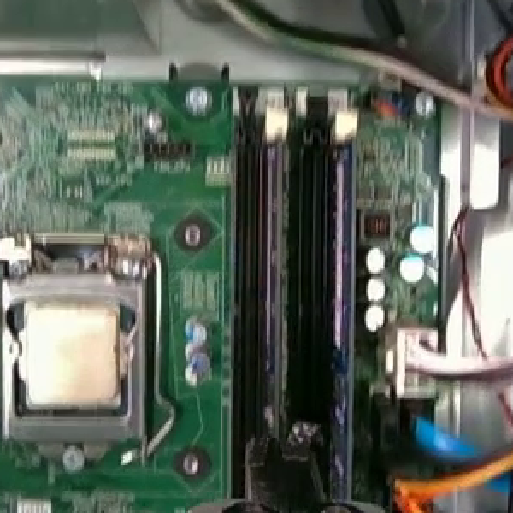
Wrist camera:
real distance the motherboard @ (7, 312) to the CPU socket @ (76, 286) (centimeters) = 2.3
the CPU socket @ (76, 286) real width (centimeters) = 4.5
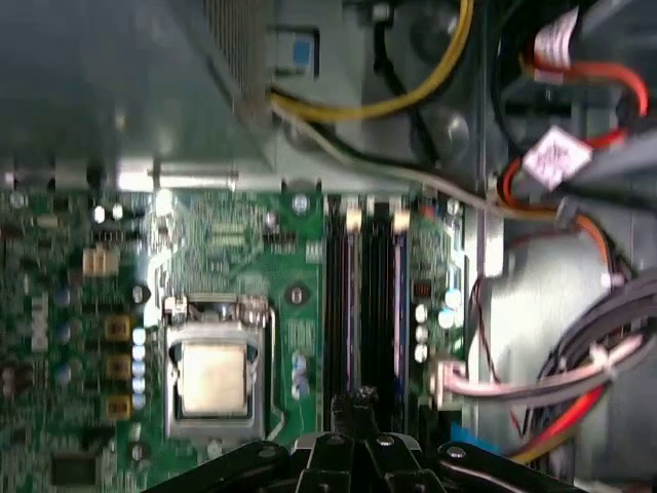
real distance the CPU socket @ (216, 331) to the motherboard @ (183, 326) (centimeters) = 1.5
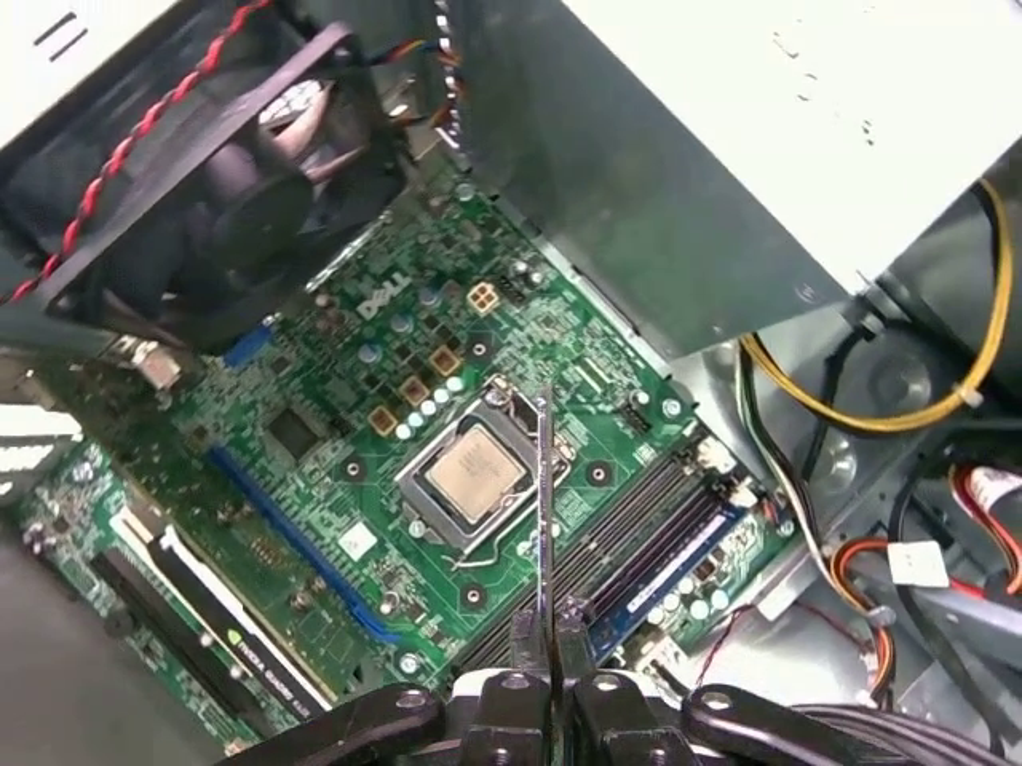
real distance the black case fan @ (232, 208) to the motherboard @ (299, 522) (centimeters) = 15.0
